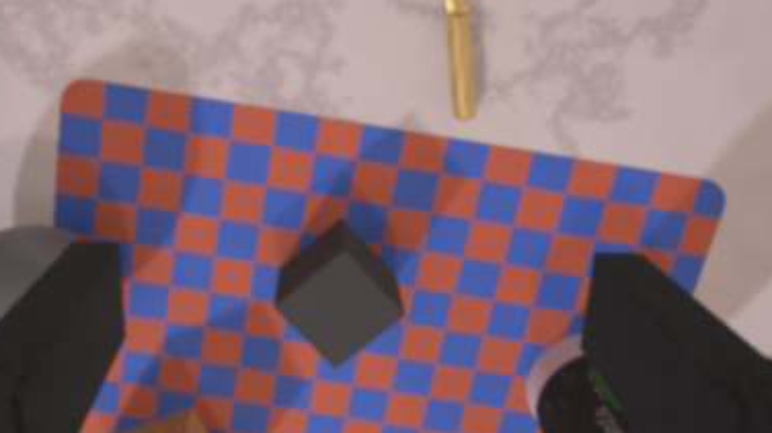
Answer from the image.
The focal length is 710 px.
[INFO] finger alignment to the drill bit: right: 43 millimeters; up: 50 millimeters
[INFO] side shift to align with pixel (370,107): right: 14 millimeters
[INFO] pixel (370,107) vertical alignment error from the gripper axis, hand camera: up: 9 millimeters
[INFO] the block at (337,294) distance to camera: 265 millimeters
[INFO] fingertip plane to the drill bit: 136 millimeters
